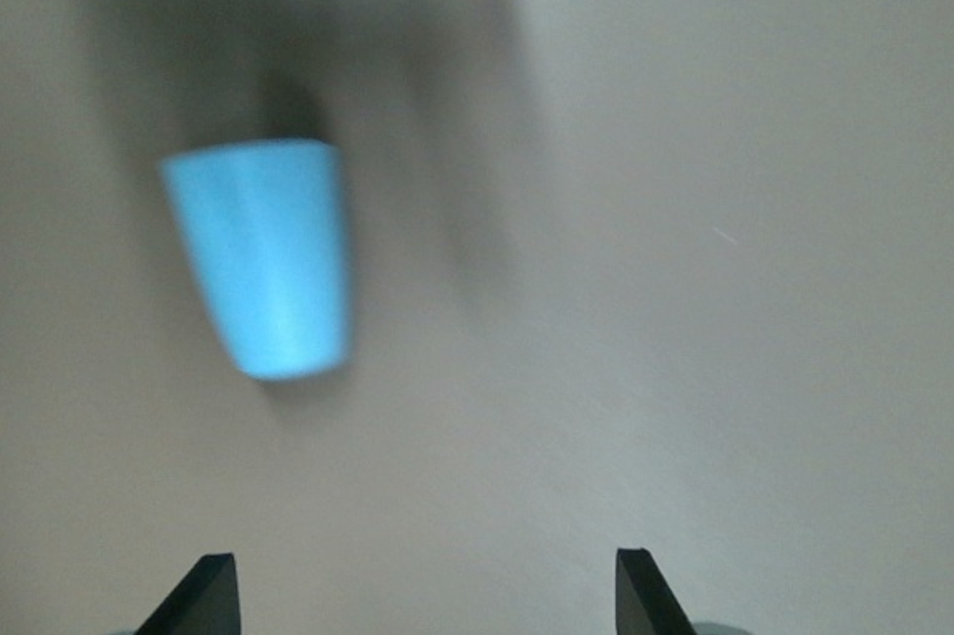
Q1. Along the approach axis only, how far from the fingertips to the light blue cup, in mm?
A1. 137 mm

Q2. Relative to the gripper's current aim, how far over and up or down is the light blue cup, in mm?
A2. Left by 83 mm; up by 98 mm

